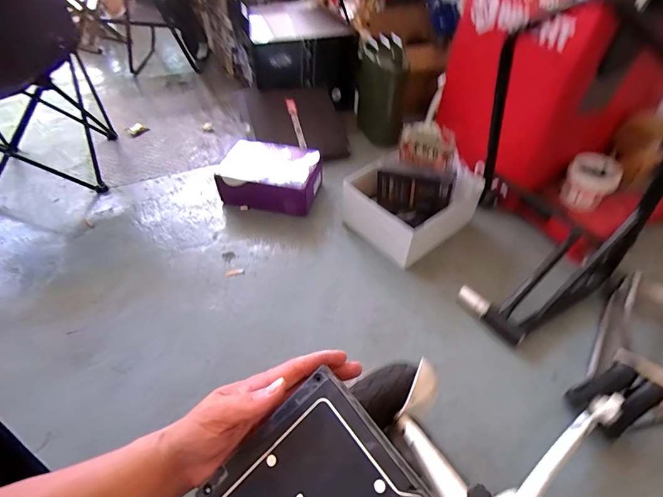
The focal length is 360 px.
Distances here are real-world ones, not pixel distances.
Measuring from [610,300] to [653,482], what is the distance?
44.4 cm

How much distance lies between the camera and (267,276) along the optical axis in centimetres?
105.3

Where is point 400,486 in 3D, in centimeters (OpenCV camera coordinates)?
(5.1, 17.6, 26.5)

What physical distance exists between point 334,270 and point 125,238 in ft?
2.199

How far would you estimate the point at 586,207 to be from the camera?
44.81 inches

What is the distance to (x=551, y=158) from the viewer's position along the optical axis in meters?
1.147

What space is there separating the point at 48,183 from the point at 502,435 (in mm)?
1685

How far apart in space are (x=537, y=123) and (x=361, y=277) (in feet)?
2.288

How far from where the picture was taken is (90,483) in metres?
0.316

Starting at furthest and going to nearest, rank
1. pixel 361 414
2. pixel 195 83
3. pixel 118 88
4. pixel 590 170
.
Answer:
1. pixel 118 88
2. pixel 195 83
3. pixel 590 170
4. pixel 361 414

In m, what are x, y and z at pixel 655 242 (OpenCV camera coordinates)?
(0.978, -0.018, 1.084)

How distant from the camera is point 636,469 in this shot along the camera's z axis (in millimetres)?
710

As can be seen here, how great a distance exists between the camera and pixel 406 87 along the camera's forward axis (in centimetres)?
139.1

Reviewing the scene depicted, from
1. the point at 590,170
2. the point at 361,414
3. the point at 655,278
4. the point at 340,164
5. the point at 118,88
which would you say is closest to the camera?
the point at 361,414

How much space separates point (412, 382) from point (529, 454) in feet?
1.162

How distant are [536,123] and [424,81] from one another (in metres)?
0.501

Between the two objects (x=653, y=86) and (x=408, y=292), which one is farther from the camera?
(x=653, y=86)

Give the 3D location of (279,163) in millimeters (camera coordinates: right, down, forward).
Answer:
(-177, -292, 1226)

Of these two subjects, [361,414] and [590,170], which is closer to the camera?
[361,414]

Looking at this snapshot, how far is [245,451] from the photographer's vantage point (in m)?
0.319

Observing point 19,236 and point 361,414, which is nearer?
point 361,414

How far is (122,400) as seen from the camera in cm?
80.0

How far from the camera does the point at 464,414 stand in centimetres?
78.2
